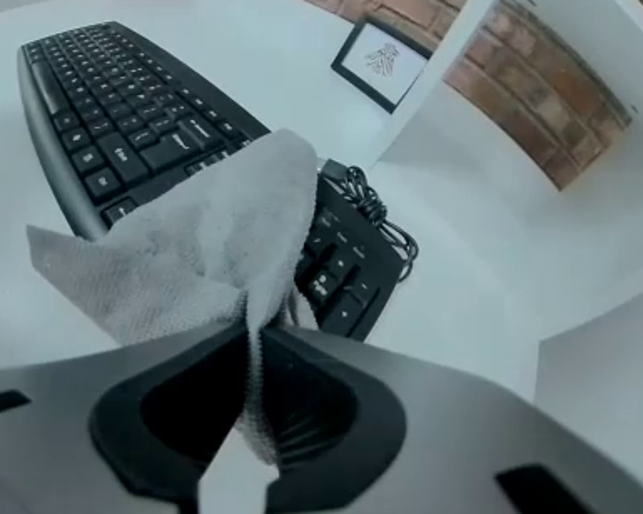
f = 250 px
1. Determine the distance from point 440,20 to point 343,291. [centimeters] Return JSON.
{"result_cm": 49.2}
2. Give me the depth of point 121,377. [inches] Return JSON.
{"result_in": 2.2}
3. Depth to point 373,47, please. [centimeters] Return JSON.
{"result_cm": 32.2}
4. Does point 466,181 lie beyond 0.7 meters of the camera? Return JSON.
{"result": false}
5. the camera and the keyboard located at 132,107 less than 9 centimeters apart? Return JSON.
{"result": false}
